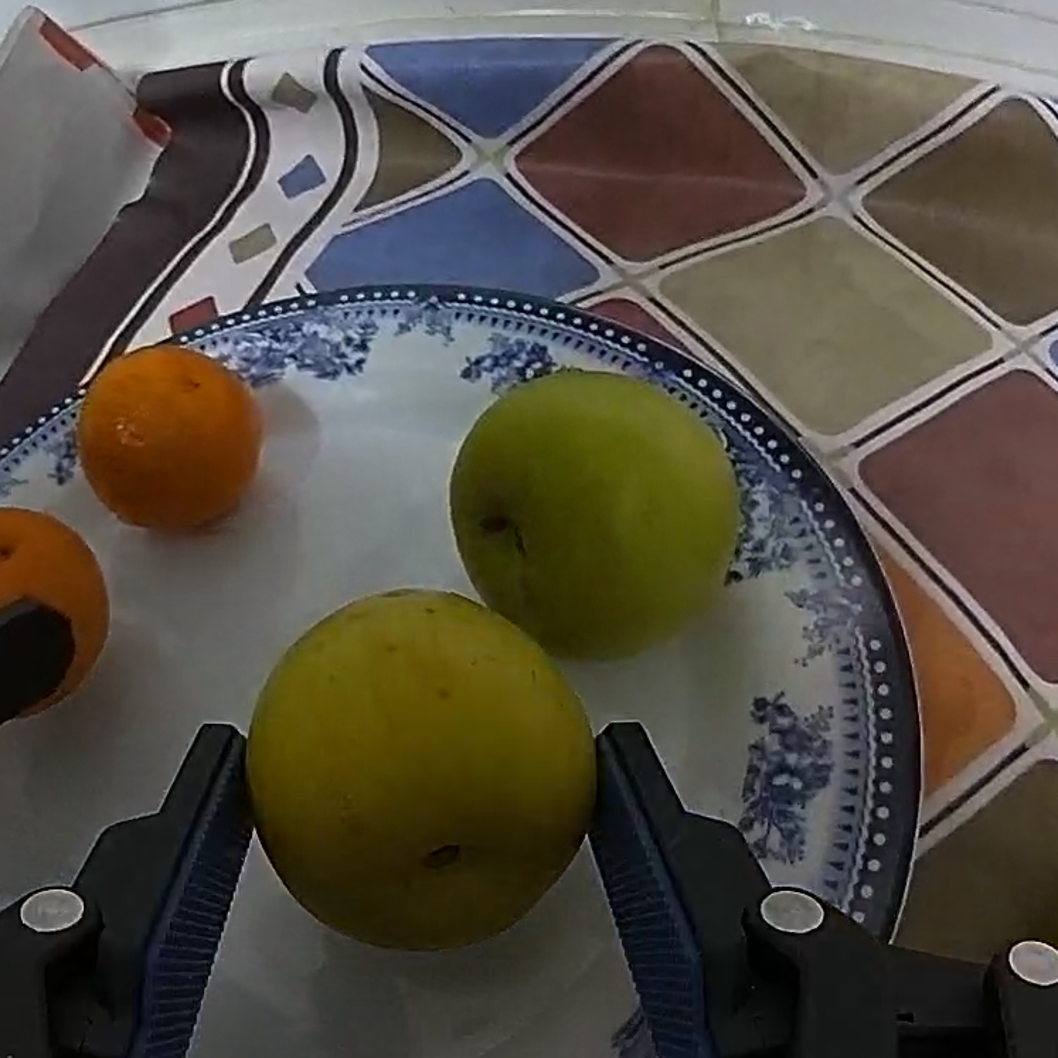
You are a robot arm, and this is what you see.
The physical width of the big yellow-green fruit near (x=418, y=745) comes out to 4.7 cm.
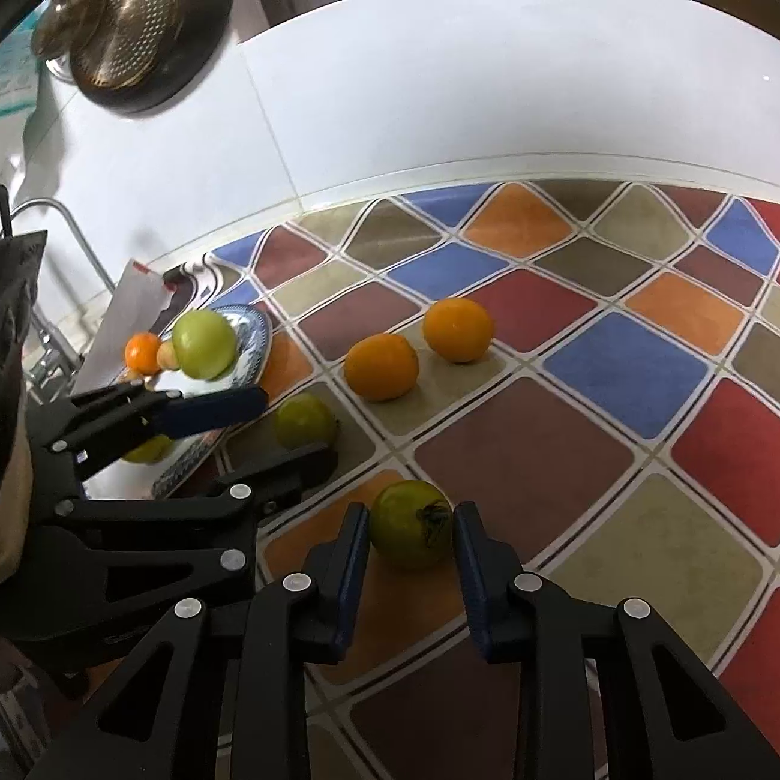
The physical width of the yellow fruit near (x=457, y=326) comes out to 3.5 cm.
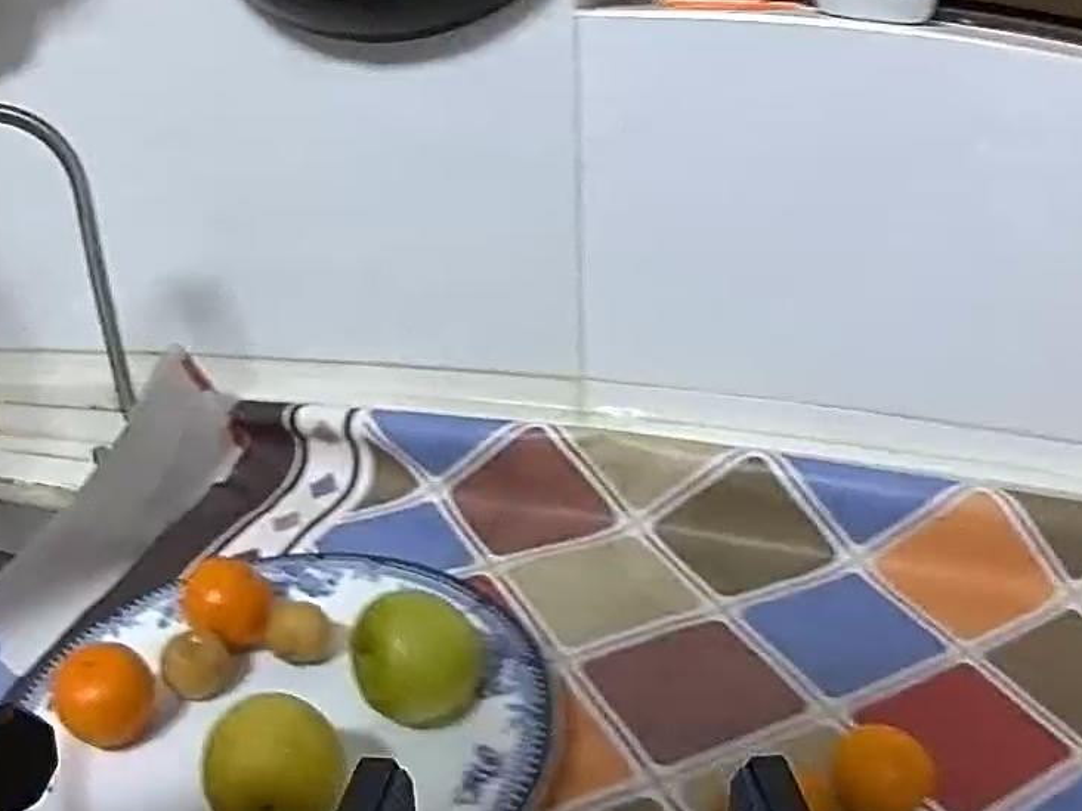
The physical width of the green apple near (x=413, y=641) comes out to 4.7 cm.
